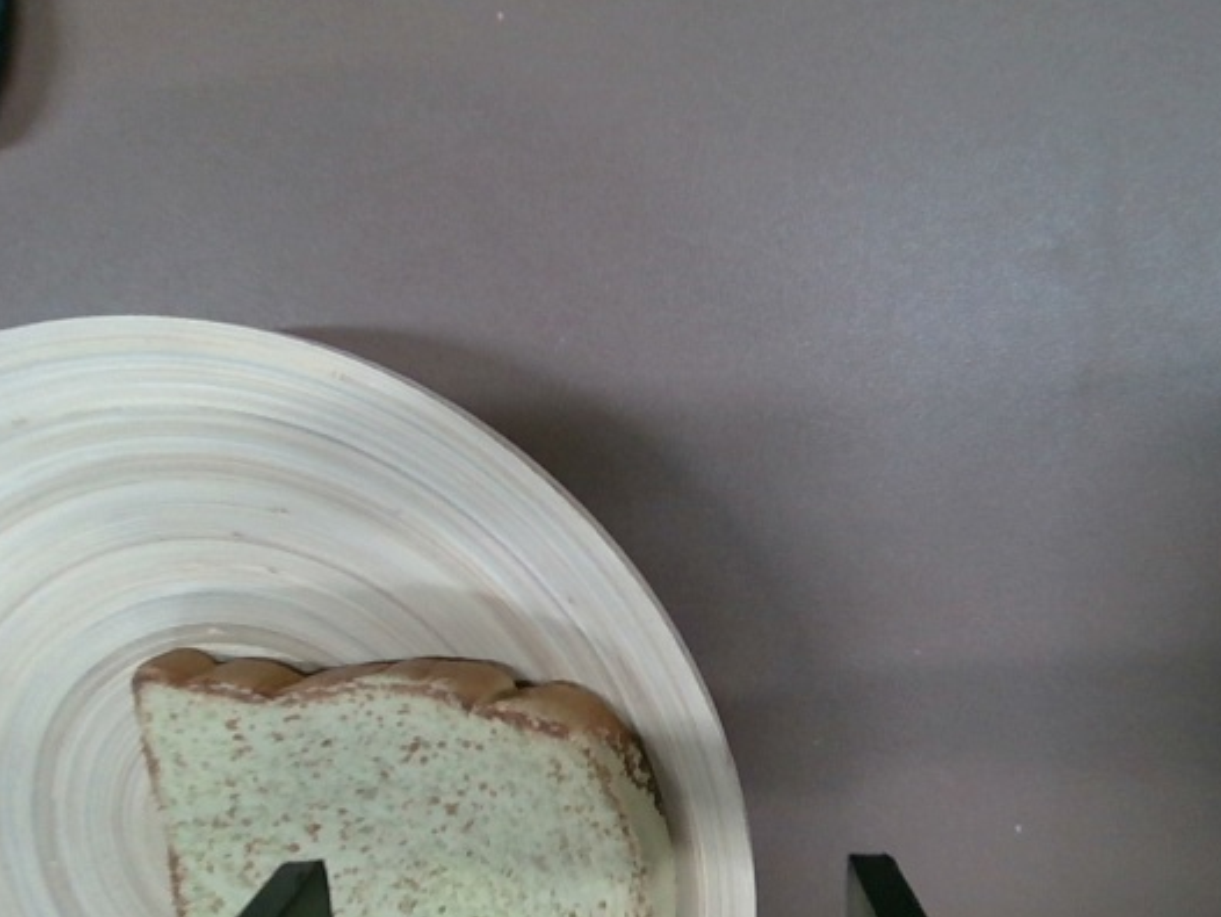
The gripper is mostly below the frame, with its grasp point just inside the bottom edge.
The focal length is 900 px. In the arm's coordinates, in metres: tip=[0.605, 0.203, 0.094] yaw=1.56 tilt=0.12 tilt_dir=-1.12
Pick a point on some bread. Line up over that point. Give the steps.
Bread: pixel (481, 811)
Spot straight below the gripper: (624, 761)
Error right in the image ~ -0.036 m
Error up in the image ~ -0.014 m
Image right, in the arm's axes = (cos(yaw), sin(yaw)) = (cos(1.56), sin(1.56)) = (0.011, 1.000)
Image up, in the arm's axes = (-sin(yaw), cos(yaw)) = (-1.000, 0.011)
Move = error right * image right + error up * image up = -0.036 * (0.011, 1.000) + (-0.014) * (-1.000, 0.011) = (0.014, -0.036) m
New position = tip + move = (0.605, 0.203) + (0.014, -0.036) = (0.619, 0.167) m
Length of the move = sqrt(0.014**2 + (-0.036)**2) = 0.039 m
Lined up before moving (within 0.02 m)? 0.039 >= 0.02, so no
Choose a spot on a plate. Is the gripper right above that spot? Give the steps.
Plate: pixel (135, 488)
Spot straight below the gripper: (624, 761)
Error right in the image ~ -0.130 m
Error up in the image ~ 0.065 m
Image right, in the arm's axes = (cos(yaw), sin(yaw)) = (cos(1.56), sin(1.56)) = (0.011, 1.000)
Image up, in the arm's axes = (-sin(yaw), cos(yaw)) = (-1.000, 0.011)
Move = error right * image right + error up * image up = -0.130 * (0.011, 1.000) + 0.065 * (-1.000, 0.011) = (-0.066, -0.129) m
New position = tip + move = (0.605, 0.203) + (-0.066, -0.129) = (0.539, 0.074) m
Length of the move = sqrt((-0.066)**2 + (-0.129)**2) = 0.145 m
Lined up (within 0.02 m)? 0.145 >= 0.02, so no
